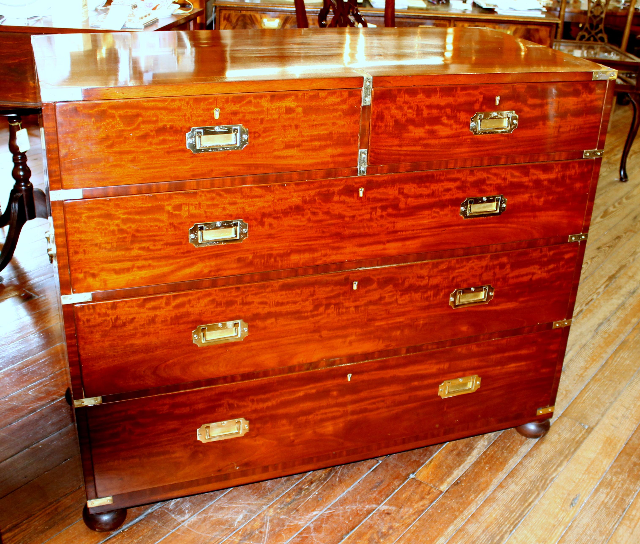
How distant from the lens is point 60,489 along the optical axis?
64.0 inches

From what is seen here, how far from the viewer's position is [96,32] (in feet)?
7.43

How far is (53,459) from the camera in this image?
172 cm

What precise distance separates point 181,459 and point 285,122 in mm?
768

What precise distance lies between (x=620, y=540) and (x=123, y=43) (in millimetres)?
1578

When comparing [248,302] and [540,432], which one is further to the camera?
[540,432]

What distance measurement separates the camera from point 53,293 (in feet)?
8.17

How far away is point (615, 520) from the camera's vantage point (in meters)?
1.59

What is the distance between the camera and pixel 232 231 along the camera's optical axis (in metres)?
1.34

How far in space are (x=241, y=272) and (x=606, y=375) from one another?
1339mm

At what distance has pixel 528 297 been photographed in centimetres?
166

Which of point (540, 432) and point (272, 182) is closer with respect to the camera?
point (272, 182)

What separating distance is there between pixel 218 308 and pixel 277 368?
205 mm

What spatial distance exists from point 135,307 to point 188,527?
55 cm

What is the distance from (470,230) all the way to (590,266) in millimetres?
1518

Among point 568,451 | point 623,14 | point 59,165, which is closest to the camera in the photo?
point 59,165

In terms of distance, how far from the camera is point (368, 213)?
1.43 m

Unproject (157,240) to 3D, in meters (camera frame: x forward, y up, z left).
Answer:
(1.29, 0.06, 0.31)

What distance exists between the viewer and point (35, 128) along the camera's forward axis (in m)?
4.29

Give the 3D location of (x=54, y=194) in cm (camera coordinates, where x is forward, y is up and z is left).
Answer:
(119, 14, 47)

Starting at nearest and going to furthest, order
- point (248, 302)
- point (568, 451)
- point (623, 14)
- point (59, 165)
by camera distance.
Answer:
point (59, 165)
point (248, 302)
point (568, 451)
point (623, 14)

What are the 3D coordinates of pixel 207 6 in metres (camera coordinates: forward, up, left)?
(4.11, 1.60, 0.68)
